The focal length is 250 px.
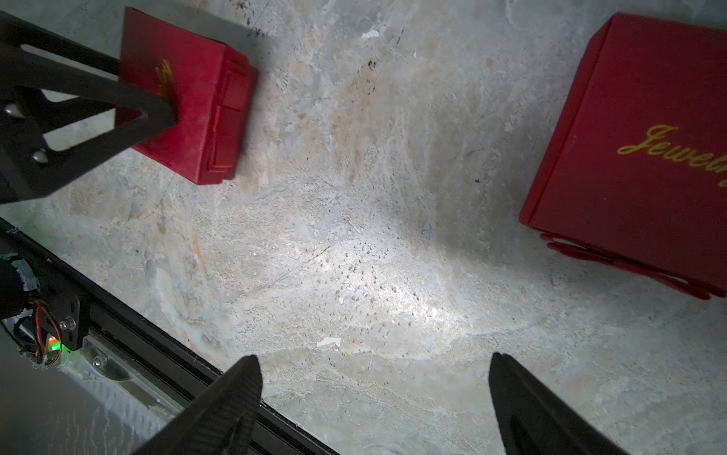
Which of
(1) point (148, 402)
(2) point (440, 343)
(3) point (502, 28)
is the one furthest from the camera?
(1) point (148, 402)

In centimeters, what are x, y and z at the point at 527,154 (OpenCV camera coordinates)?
(8.9, -3.7, 14.5)

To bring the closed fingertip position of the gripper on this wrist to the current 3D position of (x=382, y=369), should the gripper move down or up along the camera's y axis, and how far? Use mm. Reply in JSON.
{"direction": "down", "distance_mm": 48}

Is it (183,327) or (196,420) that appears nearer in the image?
(196,420)

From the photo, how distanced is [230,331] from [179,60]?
19.6 centimetres

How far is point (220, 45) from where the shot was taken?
0.156 meters

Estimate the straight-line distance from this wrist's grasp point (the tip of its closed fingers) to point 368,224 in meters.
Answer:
0.096

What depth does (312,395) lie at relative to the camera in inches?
8.22

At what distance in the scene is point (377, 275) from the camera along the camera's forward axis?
179mm

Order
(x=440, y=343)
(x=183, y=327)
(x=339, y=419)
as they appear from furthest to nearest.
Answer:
(x=183, y=327) > (x=339, y=419) > (x=440, y=343)

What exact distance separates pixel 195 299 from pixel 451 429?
0.769 feet

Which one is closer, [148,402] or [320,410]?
[320,410]

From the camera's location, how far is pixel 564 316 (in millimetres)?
150

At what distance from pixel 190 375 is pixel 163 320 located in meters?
0.057

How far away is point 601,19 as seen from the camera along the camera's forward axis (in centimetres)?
12.8

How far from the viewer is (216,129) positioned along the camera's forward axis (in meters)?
0.170

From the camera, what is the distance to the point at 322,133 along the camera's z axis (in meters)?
0.178

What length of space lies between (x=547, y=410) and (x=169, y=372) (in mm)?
322

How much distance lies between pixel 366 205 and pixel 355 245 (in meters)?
0.028

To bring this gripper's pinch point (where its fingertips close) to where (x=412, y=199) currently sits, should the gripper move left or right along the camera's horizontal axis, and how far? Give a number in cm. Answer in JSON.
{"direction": "right", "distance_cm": 2.7}

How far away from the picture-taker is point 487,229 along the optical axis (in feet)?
0.510

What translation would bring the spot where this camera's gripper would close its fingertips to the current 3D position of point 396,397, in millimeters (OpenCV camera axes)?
(18, 68, 92)

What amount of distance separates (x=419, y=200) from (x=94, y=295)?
1.174 feet

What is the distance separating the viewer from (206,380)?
242mm

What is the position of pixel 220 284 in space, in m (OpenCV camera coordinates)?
(-0.131, 0.048, 0.222)

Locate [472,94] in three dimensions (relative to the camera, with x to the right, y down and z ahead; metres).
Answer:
(0.059, -0.070, 0.149)

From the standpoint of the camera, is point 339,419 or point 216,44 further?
point 339,419
